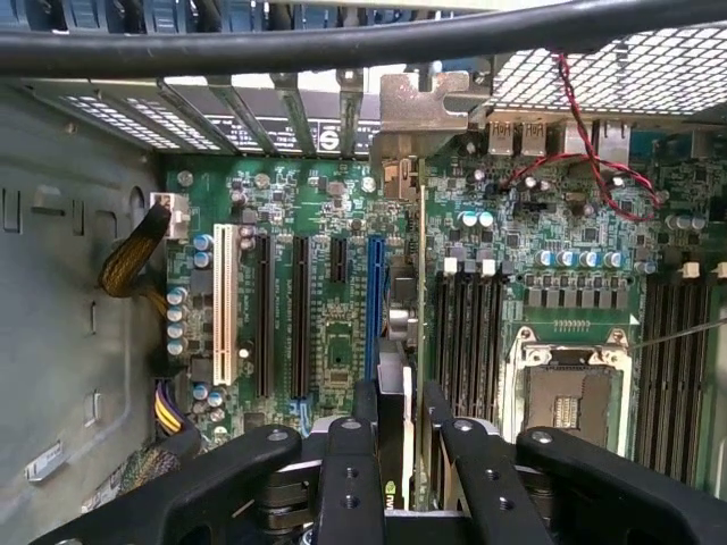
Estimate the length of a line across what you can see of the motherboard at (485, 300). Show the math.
Physical size ≈ 31.2 cm
Opposite edges: (167, 278), (710, 317)
Size in the image = √((710 - 167)² + (317 - 278)²) = 544 px
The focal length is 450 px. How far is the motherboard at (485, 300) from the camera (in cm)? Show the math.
Distance = focal length × physical size / size in the image = 450 × 31.2 / 544 = 25.8 cm
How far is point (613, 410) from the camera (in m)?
0.27
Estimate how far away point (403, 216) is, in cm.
25.1
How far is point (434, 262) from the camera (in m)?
0.25
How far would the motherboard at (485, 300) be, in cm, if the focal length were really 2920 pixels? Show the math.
Distance = focal length × physical size / size in the image = 2920 × 31.2 / 544 = 167.5 cm
